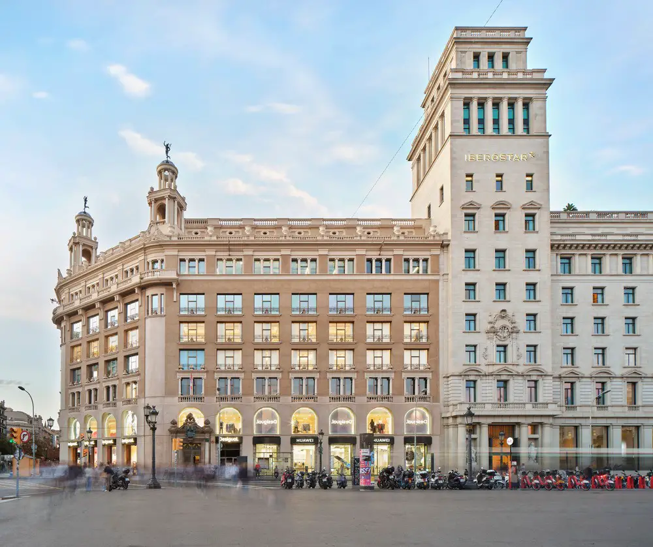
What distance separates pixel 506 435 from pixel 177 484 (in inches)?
1375

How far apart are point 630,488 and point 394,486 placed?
17.3 metres

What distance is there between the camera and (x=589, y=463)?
245 ft

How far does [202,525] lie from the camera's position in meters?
28.0

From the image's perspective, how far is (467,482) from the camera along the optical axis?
192 feet

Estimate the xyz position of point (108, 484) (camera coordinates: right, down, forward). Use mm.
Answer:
(-15017, 14566, 53219)

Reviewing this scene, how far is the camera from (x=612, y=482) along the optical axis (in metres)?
55.5

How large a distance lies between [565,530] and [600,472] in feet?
120

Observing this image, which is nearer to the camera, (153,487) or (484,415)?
(153,487)

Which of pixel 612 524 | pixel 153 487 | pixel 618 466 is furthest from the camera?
pixel 618 466

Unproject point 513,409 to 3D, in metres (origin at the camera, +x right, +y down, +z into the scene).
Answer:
(19.04, 13.86, 78.56)

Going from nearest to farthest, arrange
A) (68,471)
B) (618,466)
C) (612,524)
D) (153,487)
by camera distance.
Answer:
(612,524), (68,471), (153,487), (618,466)

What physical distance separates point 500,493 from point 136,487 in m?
27.7

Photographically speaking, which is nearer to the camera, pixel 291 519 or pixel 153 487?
pixel 291 519

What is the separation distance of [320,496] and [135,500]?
10793 mm

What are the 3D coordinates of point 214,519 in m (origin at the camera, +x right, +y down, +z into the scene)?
(-4.39, 9.64, 30.27)

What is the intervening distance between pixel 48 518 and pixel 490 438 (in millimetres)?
55000

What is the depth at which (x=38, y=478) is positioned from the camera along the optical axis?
79625 mm

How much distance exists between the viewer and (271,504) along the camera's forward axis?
37.7 m

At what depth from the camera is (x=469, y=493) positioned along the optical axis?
5088cm

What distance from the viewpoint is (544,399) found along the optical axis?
79.2m

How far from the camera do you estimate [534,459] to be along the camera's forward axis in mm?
76625
